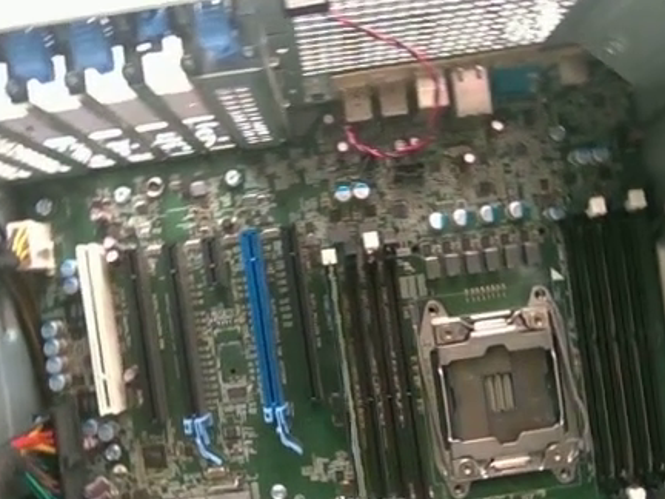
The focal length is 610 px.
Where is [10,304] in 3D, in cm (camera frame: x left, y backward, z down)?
(16.5, -31.0, 2.8)

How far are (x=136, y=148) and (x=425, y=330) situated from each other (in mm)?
171

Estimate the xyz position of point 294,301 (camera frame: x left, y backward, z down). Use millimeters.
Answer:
(19, -310, 27)

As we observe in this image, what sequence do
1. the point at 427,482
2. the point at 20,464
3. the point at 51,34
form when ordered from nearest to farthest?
1. the point at 51,34
2. the point at 20,464
3. the point at 427,482

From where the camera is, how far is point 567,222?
1.036 ft

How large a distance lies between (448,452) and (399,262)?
103 millimetres

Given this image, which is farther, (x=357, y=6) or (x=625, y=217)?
(x=625, y=217)

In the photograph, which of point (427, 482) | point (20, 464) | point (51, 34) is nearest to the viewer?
point (51, 34)

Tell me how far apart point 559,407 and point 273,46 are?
22.4cm

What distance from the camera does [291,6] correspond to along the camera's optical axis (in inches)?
7.56

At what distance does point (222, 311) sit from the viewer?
32.0 cm

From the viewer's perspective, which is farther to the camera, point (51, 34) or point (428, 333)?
point (428, 333)

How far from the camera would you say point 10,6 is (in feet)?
0.58

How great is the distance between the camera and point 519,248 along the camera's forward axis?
31.7 centimetres

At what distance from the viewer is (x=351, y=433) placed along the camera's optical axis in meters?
0.31

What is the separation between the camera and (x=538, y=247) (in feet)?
1.04

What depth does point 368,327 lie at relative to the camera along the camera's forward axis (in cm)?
31.6

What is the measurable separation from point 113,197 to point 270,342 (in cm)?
11.4

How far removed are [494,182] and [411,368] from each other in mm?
108

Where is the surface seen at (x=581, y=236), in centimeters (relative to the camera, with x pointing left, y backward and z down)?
(-13.0, -31.6, -0.7)

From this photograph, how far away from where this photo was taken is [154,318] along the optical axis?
0.32 m

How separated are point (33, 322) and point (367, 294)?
0.576 feet

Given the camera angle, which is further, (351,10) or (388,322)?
(388,322)
